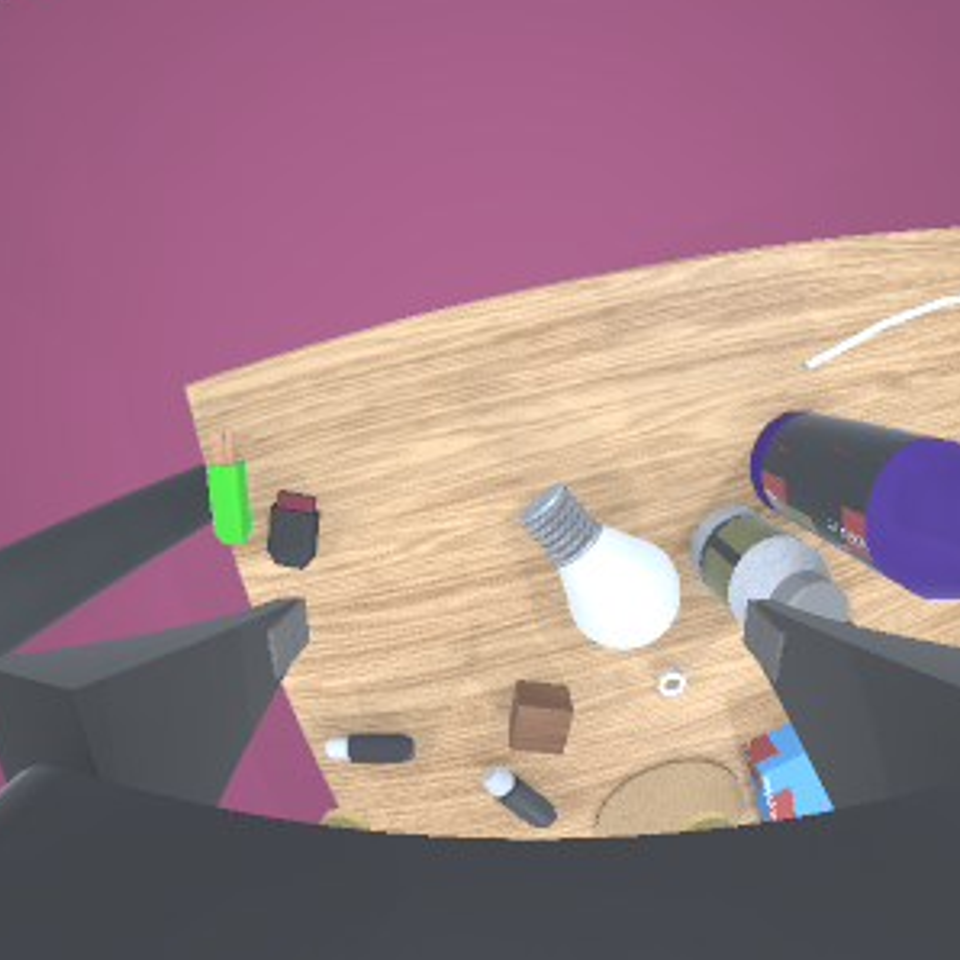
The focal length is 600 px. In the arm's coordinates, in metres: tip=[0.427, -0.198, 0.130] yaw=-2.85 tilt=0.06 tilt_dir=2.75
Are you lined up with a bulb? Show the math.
Bulb: at (604, 571)
Where the gripper would land: (510, 489)
Gap right in the image ≈ 0.037 m
Gap up in the image ≈ -0.025 m
Image right, in the arm's axes = (cos(yaw), sin(yaw)) = (cos(-2.85), sin(-2.85)) = (-0.958, -0.287)
Image up, in the arm's axes = (-sin(yaw), cos(yaw)) = (0.287, -0.958)
Move = gap right · image right + gap up · image up = 0.037 · (-0.958, -0.287) + (-0.025) · (0.287, -0.958) = (-0.043, 0.013) m
New position = tip + move = (0.427, -0.198) + (-0.043, 0.013) = (0.384, -0.185) m
Length of the move = √((-0.043)² + 0.013²) = 0.045 m
Lined up (within 0.02 m)? 0.045 ≥ 0.02, so no
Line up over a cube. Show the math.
Cube: at (539, 716)
Where the gripper would land: (510, 489)
Gap right in the image ≈ 0.014 m
Gap up in the image ≈ -0.104 m
Image right, in the arm's axes = (cos(yaw), sin(yaw)) = (cos(-2.85), sin(-2.85)) = (-0.958, -0.287)
Image up, in the arm's axes = (-sin(yaw), cos(yaw)) = (0.287, -0.958)
Move = gap right · image right + gap up · image up = 0.014 · (-0.958, -0.287) + (-0.104) · (0.287, -0.958) = (-0.043, 0.096) m
New position = tip + move = (0.427, -0.198) + (-0.043, 0.096) = (0.384, -0.102) m
Length of the move = √((-0.043)² + 0.096²) = 0.105 m
Lined up before the move (within 0.02 m)? 0.105 ≥ 0.02, so no
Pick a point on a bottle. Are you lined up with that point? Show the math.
Bottle: at (761, 565)
Where the gripper would land: (510, 489)
Gap right in the image ≈ 0.096 m
Gap up in the image ≈ -0.016 m
Image right, in the arm's axes = (cos(yaw), sin(yaw)) = (cos(-2.85), sin(-2.85)) = (-0.958, -0.287)
Image up, in the arm's axes = (-sin(yaw), cos(yaw)) = (0.287, -0.958)
Move = gap right · image right + gap up · image up = 0.096 · (-0.958, -0.287) + (-0.016) · (0.287, -0.958) = (-0.097, -0.012) m
New position = tip + move = (0.427, -0.198) + (-0.097, -0.012) = (0.330, -0.210) m
Length of the move = √((-0.097)² + (-0.012)²) = 0.098 m
Lined up (within 0.02 m)? 0.098 ≥ 0.02, so no
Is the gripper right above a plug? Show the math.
Plug: at (294, 529)
Where the gripper would land: (510, 489)
Gap right in the image ≈ -0.100 m
Gap up in the image ≈ -0.016 m
Image right, in the arm's axes = (cos(yaw), sin(yaw)) = (cos(-2.85), sin(-2.85)) = (-0.958, -0.287)
Image up, in the arm's axes = (-sin(yaw), cos(yaw)) = (0.287, -0.958)
Move = gap right · image right + gap up · image up = -0.100 · (-0.958, -0.287) + (-0.016) · (0.287, -0.958) = (0.091, 0.044) m
New position = tip + move = (0.427, -0.198) + (0.091, 0.044) = (0.518, -0.154) m
Length of the move = √(0.091² + 0.044²) = 0.101 m
Lined up (within 0.02 m)? 0.101 ≥ 0.02, so no
